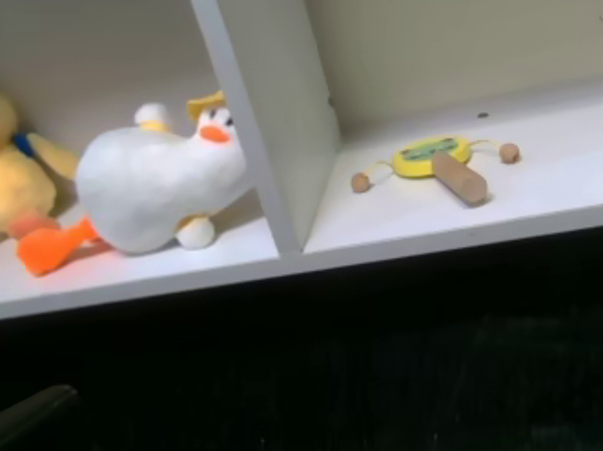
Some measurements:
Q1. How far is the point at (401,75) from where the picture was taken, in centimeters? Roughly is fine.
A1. about 47 centimeters

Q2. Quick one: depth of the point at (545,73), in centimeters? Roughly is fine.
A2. about 45 centimeters

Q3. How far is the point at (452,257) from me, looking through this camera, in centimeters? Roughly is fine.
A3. about 40 centimeters

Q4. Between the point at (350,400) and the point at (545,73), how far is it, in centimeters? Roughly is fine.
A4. about 30 centimeters

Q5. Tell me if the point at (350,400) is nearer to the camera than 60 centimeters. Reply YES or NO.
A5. YES

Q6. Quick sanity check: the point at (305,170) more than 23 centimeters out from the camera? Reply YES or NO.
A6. YES

